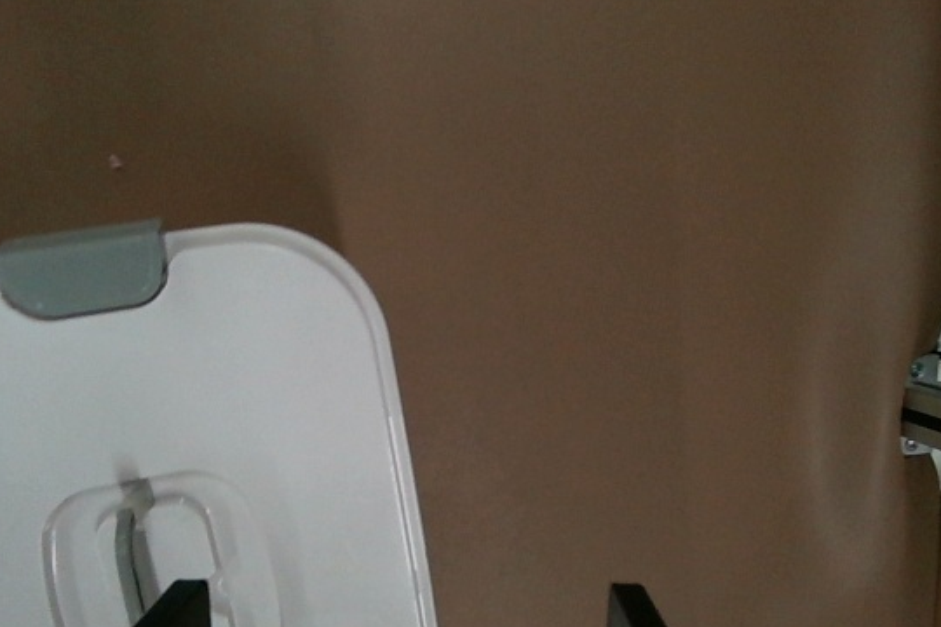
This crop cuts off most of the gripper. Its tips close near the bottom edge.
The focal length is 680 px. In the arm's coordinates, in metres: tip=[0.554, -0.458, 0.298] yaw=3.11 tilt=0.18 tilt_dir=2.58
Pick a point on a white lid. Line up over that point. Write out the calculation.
White lid: at (243, 392)
Going straight down, the gripper lands at: (378, 445)
Offset right in the picture ≈ -0.058 m
Offset up in the picture ≈ 0.028 m
Picture right, in the arm's axes = (cos(yaw), sin(yaw)) = (cos(3.11), sin(3.11)) = (-1.000, 0.032)
Picture up, in the arm's axes = (-sin(yaw), cos(yaw)) = (-0.032, -1.000)
Move = offset right · picture right + offset up · picture up = -0.058 · (-1.000, 0.032) + 0.028 · (-0.032, -1.000) = (0.057, -0.030) m
Target = tip + move = (0.554, -0.458) + (0.057, -0.030) = (0.611, -0.488) m
Distance to move = √(0.057² + (-0.030)²) = 0.064 m
Lined up to begin with (within 0.02 m)? 0.064 ≥ 0.02, so no
